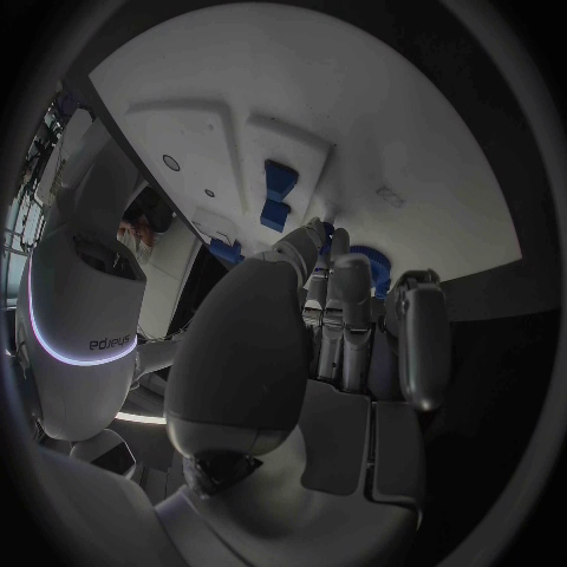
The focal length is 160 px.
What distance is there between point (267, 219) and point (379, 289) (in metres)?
0.147

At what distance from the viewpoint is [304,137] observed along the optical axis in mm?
76

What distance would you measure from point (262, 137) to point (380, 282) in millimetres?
169

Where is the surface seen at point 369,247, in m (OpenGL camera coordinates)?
(0.085, 0.030, -0.146)

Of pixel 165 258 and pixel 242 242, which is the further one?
pixel 165 258

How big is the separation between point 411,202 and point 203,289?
187.9cm

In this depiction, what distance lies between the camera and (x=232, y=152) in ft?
0.330

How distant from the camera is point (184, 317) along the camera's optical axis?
1627 mm

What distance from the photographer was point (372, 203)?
0.328ft

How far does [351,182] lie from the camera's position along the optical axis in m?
0.094

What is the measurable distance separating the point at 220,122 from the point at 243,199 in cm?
8.2

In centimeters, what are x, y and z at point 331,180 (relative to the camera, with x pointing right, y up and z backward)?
(3.3, 5.9, -10.0)

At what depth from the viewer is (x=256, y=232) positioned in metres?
0.224

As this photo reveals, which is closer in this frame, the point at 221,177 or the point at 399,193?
the point at 399,193

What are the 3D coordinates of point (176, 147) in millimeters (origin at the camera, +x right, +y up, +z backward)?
(-95, 97, -101)

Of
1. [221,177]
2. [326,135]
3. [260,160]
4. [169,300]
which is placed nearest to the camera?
[326,135]

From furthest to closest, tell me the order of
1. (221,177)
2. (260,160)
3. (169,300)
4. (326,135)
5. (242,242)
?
1. (169,300)
2. (242,242)
3. (221,177)
4. (260,160)
5. (326,135)

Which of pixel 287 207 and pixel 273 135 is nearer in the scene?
pixel 273 135

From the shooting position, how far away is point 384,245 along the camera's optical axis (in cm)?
13.1

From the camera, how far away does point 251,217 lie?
19.3 cm

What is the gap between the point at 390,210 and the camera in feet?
0.317

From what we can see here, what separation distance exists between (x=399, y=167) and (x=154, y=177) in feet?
1.008

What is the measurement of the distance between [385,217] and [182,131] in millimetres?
165
